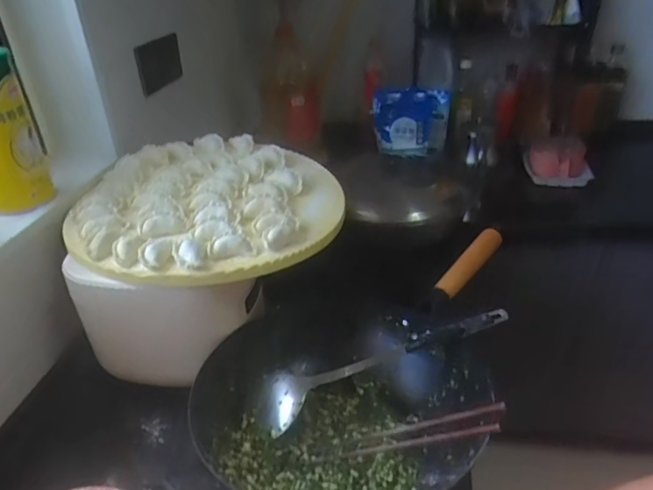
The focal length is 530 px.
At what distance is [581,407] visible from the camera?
1.319 meters

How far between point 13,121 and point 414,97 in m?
0.995

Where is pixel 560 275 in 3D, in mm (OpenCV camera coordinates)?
(509, 68, 1158)

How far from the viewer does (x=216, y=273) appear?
62.6cm

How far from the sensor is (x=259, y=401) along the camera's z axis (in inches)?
25.83

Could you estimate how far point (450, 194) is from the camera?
0.983 meters

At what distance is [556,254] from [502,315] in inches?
20.99

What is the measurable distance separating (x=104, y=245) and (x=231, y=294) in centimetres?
16.9

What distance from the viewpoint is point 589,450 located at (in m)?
1.395

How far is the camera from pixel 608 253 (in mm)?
1134

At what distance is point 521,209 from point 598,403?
0.538m

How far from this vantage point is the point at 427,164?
3.535ft

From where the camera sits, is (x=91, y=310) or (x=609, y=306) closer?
(x=91, y=310)

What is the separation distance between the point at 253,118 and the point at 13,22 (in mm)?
785

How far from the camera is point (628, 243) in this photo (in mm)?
1126

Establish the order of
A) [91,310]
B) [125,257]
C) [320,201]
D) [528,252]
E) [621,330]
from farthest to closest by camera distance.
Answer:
1. [621,330]
2. [528,252]
3. [320,201]
4. [91,310]
5. [125,257]

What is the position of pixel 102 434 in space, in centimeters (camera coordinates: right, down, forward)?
(-29.8, 25.2, 68.1)

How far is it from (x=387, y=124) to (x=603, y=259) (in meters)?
0.595

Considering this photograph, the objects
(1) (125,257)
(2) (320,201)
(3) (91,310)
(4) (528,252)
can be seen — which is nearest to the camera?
(1) (125,257)

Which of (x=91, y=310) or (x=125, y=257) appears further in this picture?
(x=91, y=310)

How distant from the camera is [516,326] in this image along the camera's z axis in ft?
4.045

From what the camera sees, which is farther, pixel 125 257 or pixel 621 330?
pixel 621 330

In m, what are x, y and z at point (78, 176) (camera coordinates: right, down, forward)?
(-0.442, -0.121, 0.936)
